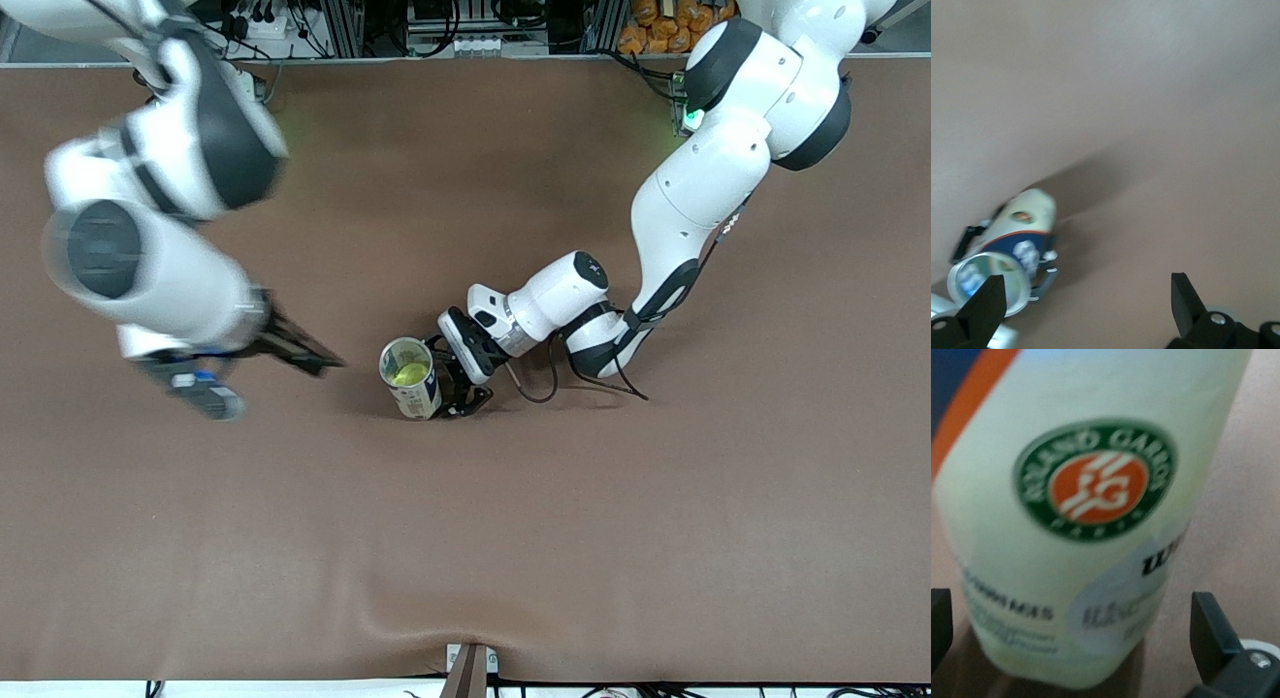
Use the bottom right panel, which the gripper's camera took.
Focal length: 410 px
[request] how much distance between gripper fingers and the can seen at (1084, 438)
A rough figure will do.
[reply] roughly 12 cm
